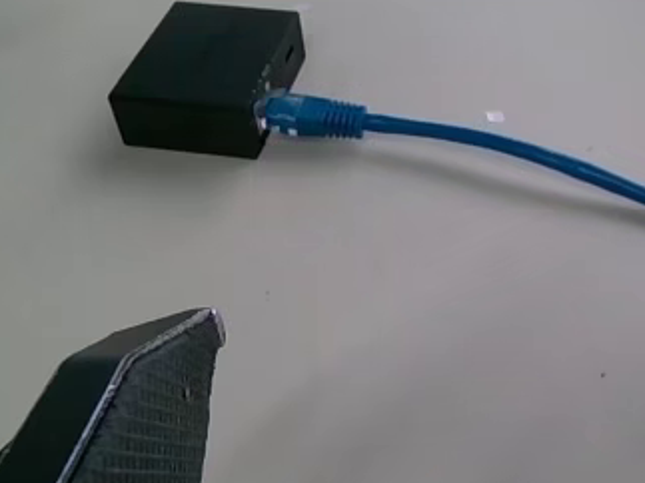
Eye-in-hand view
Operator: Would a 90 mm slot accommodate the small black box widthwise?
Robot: Yes.
